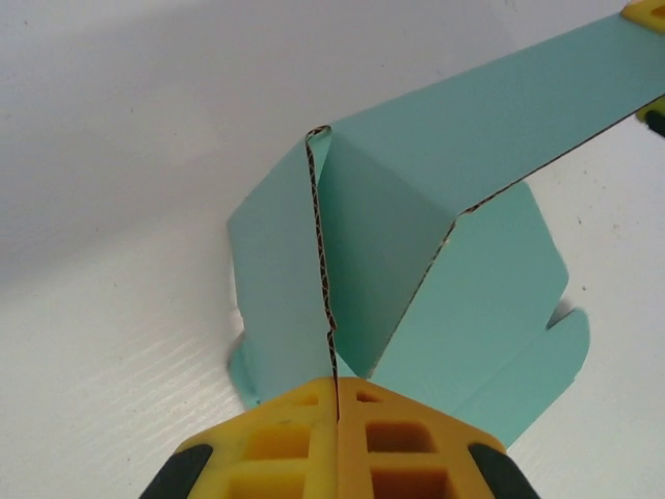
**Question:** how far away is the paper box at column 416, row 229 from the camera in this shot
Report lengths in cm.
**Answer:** 9

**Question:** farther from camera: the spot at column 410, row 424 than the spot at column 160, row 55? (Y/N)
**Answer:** N

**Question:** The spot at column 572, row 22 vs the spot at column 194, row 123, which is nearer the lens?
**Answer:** spot at column 194, row 123

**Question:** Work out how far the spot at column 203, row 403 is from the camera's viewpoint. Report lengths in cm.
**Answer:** 17

